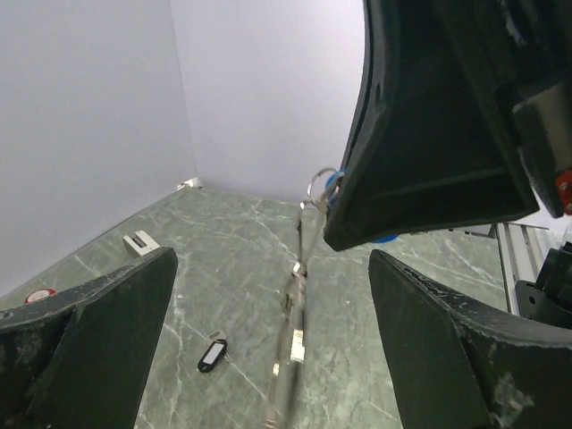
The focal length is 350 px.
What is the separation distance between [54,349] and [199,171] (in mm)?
892

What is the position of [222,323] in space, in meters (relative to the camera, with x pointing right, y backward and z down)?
(-0.087, -0.481, 0.146)

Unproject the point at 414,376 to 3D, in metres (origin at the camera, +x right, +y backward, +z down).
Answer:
(0.038, -0.102, 0.047)

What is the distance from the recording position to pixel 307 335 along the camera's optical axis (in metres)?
0.460

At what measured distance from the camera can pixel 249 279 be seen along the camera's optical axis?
0.562m

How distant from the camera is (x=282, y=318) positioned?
48.6cm

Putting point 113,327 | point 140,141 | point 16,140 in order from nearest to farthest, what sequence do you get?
point 113,327 → point 16,140 → point 140,141

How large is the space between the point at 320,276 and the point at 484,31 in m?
0.501

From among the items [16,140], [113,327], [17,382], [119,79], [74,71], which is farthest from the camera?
[119,79]

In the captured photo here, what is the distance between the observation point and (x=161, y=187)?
843 millimetres

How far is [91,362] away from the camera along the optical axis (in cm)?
8.7

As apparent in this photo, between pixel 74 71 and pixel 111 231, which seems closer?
pixel 74 71

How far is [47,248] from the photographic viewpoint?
0.622 m

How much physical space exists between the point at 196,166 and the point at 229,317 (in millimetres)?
546

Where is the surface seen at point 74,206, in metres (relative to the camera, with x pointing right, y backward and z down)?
(-0.396, -0.652, -0.021)

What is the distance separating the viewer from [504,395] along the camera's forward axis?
62 mm

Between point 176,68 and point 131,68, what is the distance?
0.128 metres

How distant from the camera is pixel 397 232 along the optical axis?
145 millimetres

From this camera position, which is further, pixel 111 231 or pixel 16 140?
pixel 111 231

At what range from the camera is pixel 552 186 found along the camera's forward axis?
9.9cm

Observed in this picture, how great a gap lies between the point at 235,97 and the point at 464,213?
2.414 feet

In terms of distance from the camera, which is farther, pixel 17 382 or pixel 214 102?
pixel 214 102

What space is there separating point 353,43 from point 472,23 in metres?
0.626
